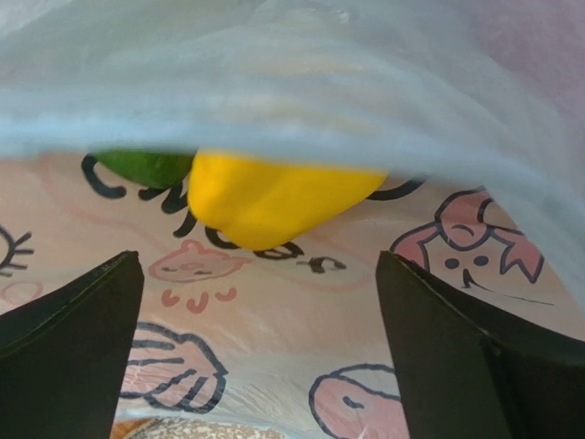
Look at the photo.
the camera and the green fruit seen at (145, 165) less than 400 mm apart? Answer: yes
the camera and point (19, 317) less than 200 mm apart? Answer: yes
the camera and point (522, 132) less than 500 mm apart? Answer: yes
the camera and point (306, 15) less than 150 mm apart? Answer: no
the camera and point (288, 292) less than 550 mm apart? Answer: yes
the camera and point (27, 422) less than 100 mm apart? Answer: yes
